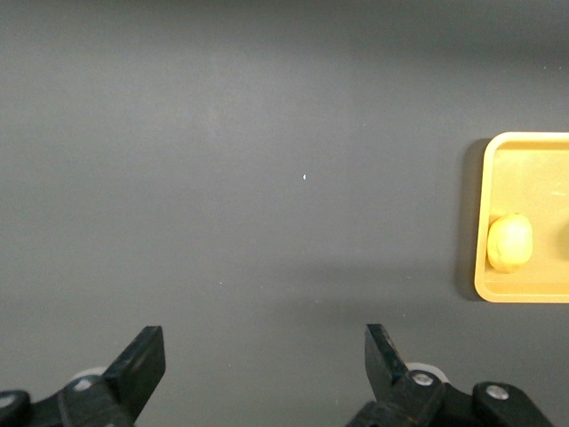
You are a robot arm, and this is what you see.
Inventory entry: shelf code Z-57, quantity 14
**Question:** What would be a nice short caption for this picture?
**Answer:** Yellow tray beside an open gripper

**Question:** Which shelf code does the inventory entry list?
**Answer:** The entry lists shelf code Z-57.

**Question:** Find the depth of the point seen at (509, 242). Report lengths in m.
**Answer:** 0.511 m

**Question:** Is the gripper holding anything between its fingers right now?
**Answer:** No, nothing is held.

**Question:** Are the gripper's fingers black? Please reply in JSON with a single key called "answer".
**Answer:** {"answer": "yes"}

